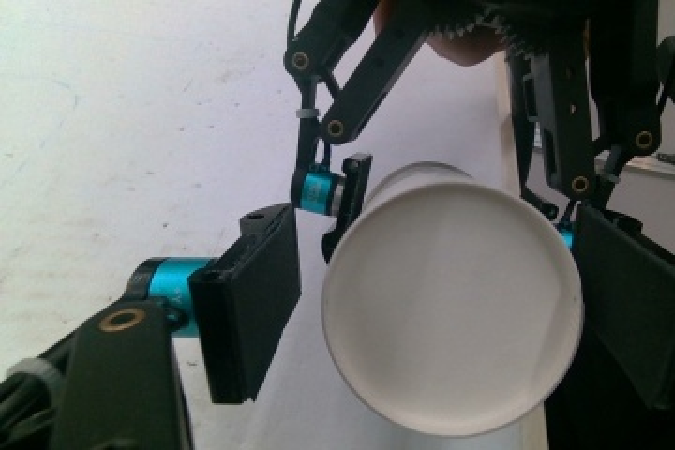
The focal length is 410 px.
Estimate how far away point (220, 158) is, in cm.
26.5
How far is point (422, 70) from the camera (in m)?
0.345
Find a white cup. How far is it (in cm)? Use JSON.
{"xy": [454, 295], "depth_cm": 9.2}
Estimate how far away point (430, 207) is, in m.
0.072
